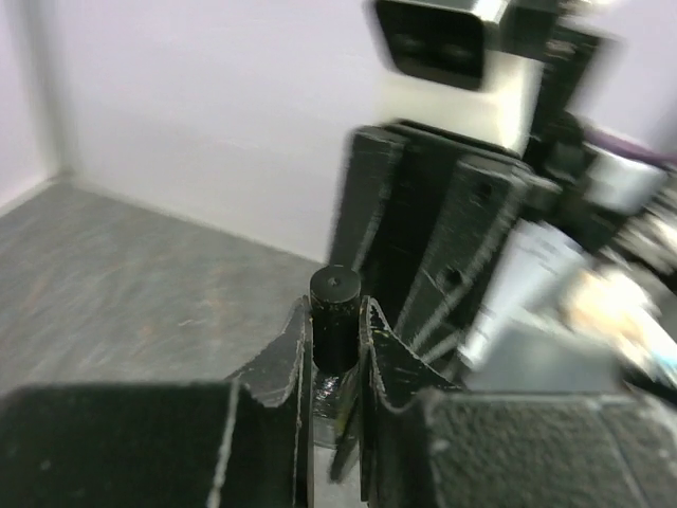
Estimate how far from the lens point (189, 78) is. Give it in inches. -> 26.7 in
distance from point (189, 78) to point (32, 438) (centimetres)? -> 75.0 cm
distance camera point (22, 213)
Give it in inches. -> 28.6 in
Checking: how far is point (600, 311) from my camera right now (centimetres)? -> 83.5 cm
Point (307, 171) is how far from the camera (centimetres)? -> 75.6 cm
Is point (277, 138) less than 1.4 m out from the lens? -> yes
